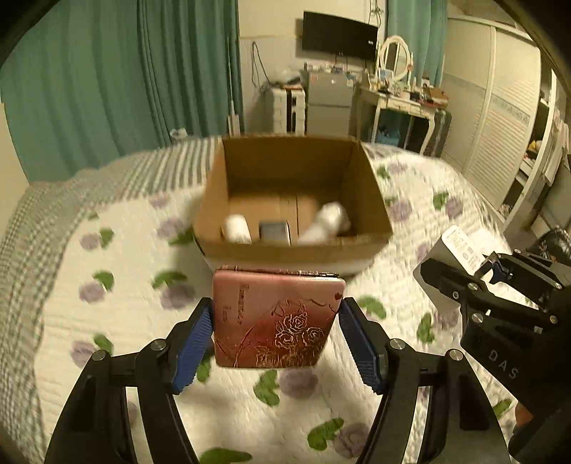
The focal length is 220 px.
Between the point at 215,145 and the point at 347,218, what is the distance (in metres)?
0.36

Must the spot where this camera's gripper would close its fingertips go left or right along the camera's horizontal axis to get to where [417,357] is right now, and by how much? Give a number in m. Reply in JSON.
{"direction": "right", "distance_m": 0.052}

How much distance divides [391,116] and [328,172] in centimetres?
216.1

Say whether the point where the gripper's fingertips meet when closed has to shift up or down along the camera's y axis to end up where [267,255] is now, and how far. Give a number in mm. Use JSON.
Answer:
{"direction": "up", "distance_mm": 23}

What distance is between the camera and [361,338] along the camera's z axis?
0.08 m

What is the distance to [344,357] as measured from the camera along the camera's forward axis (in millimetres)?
231

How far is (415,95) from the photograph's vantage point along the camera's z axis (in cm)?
146.0

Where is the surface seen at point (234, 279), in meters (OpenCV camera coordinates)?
(-0.019, 0.016, 0.098)

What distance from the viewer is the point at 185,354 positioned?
0.230 ft

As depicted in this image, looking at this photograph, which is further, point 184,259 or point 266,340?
point 184,259

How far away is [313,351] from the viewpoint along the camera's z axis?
4.46 inches

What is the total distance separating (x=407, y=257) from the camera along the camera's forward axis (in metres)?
0.30

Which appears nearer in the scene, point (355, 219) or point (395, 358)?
point (395, 358)

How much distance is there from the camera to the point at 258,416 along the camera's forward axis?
183 mm

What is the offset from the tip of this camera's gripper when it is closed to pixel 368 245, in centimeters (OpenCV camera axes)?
(10.1, -3.3, 9.8)

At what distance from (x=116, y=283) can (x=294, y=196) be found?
1.071 feet

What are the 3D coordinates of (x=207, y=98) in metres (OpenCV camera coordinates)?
(-0.669, -1.395, 1.699)

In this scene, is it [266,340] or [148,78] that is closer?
[266,340]

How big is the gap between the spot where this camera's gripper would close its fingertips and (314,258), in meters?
0.12

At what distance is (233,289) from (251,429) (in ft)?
0.62

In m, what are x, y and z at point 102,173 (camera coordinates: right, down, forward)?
(-0.483, -0.194, 0.440)

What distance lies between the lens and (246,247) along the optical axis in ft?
0.72

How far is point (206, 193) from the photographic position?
9.64 inches

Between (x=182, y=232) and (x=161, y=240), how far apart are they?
1.54 inches

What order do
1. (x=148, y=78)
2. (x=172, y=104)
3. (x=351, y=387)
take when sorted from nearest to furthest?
(x=351, y=387) < (x=148, y=78) < (x=172, y=104)

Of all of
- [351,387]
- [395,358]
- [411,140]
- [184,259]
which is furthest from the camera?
[411,140]

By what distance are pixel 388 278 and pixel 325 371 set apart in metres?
0.16
